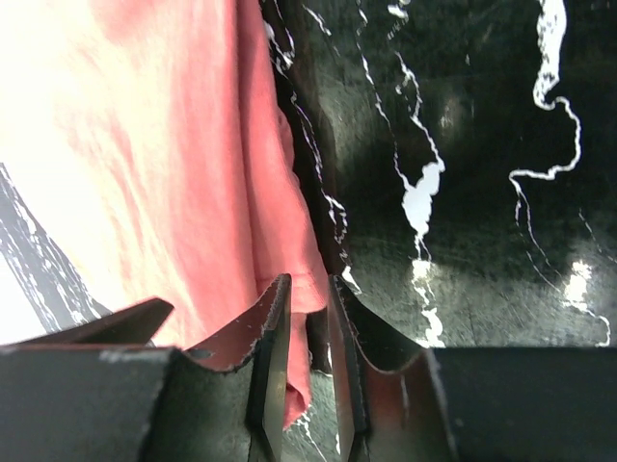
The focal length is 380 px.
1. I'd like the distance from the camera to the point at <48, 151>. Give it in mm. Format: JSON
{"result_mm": 237}
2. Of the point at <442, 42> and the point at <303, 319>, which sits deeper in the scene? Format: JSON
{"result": "point at <303, 319>"}
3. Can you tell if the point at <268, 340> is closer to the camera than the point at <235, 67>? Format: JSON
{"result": true}
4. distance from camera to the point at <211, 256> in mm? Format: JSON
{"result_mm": 169}
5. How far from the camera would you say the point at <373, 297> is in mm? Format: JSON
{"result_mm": 167}
